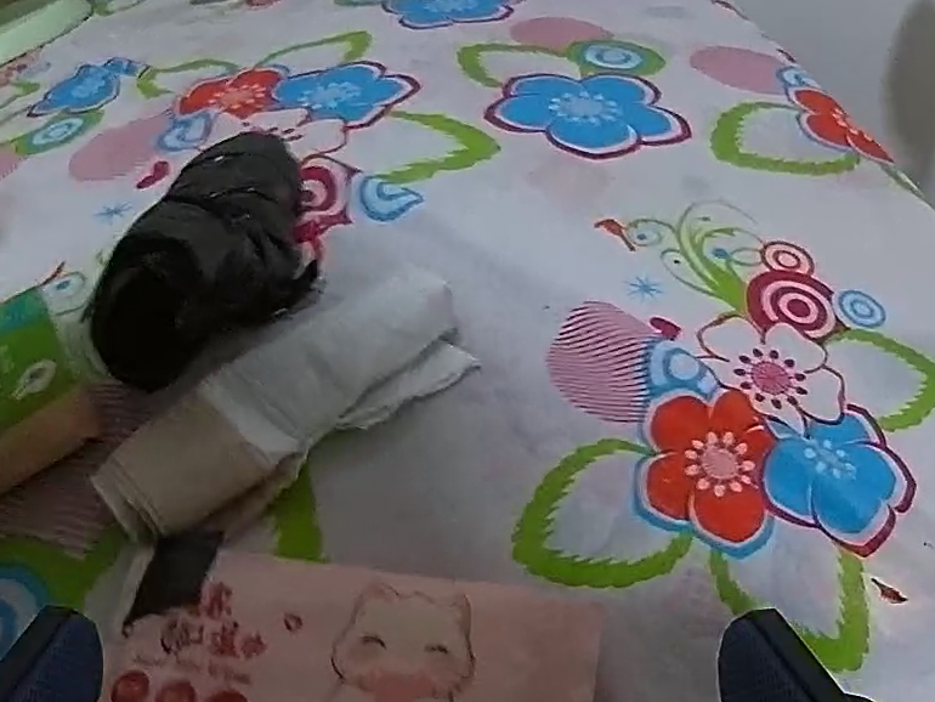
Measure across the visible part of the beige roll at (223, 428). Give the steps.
Physical size ≈ 9.7 cm
Edges: (100, 500), (451, 296)
Size in the image = √((451 − 100)² + (500 − 296)²) = 406 px
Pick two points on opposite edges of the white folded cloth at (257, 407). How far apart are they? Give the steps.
Physical size ≈ 9.7 cm
Edges: (101, 499), (451, 294)
Size in the image = √((451 − 101)² + (499 − 294)²) = 406 px
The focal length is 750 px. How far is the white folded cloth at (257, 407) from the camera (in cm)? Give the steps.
Depth = focal length × physical size / size in the image = 750 × 9.7 / 406 = 17.9 cm
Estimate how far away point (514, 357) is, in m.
0.184
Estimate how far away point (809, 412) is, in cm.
16.1
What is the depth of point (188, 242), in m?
0.159
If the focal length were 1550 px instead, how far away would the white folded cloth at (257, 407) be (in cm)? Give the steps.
Depth = focal length × physical size / size in the image = 1550 × 9.7 / 406 = 37.0 cm
